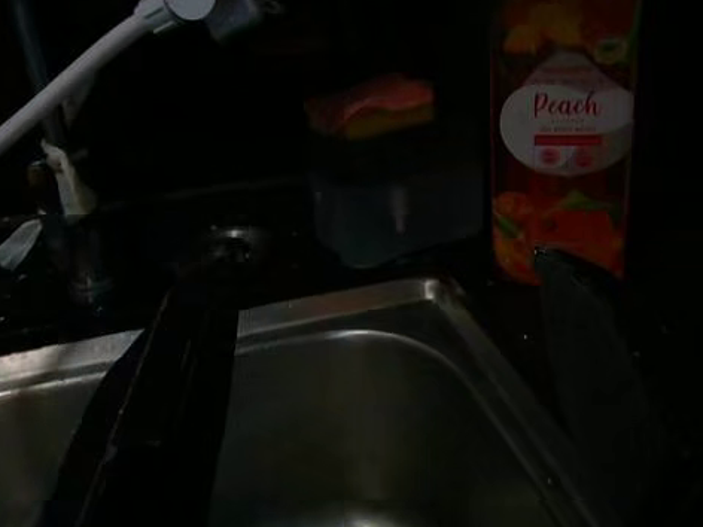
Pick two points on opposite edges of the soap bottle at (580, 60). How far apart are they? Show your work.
Physical span ≈ 8.4 cm
Endpoints: (491, 59), (634, 61)
Apparent span = √((634 - 491)² + (61 - 59)²) = 143 px
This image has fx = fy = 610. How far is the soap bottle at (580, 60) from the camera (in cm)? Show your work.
Distance = focal length × physical span / apparent span = 610 × 8.4 / 143 = 35.8 cm
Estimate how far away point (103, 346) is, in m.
0.454
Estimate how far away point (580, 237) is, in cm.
40.1
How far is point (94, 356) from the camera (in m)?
0.450
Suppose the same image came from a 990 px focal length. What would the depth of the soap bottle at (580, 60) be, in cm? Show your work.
Distance = focal length × physical span / apparent span = 990 × 8.4 / 143 = 58.2 cm
